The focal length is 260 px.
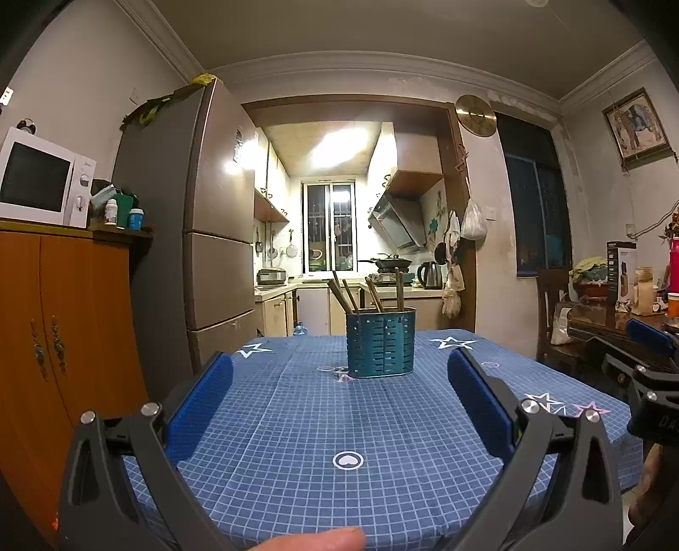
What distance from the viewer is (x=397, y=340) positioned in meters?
0.52

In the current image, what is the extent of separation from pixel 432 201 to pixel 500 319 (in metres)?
1.15

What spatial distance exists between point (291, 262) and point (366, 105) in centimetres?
247.2

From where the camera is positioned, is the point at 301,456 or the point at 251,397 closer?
the point at 301,456

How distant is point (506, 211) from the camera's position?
146.5cm

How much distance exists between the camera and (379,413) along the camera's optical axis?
373 mm

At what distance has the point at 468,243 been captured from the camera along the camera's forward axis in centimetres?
148.9

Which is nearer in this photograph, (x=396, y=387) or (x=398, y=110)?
(x=396, y=387)

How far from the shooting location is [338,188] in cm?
368.9

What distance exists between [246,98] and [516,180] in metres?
2.05

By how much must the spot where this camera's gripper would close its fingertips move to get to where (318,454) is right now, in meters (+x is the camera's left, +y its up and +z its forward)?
(0.029, -0.182, 0.142)

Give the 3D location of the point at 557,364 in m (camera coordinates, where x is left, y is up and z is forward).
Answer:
(-1.521, -0.591, 1.290)

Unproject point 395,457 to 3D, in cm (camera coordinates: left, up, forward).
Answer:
(-6.6, -21.4, 25.7)

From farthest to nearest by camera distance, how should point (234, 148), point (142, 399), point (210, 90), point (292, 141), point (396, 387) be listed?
point (292, 141) → point (234, 148) → point (210, 90) → point (142, 399) → point (396, 387)

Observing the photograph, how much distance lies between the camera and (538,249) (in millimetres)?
1565

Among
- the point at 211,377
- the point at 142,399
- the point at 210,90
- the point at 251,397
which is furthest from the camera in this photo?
the point at 210,90

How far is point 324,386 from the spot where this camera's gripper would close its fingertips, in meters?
0.40

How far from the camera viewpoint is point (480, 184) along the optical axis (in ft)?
4.76

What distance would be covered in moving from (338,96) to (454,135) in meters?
0.82

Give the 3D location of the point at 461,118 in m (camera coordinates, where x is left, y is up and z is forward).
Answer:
(-0.838, 1.135, 1.423)

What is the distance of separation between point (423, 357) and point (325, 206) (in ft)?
11.03

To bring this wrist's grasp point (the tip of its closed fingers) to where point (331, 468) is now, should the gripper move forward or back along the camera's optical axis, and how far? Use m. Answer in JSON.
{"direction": "forward", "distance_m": 0.113}

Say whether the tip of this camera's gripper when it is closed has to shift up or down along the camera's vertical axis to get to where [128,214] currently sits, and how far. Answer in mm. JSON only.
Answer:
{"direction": "up", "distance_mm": 273}

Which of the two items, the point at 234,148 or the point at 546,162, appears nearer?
the point at 234,148

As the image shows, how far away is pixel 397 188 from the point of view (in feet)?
7.02

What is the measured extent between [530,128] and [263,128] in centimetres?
246.6

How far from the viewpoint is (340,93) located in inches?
56.01
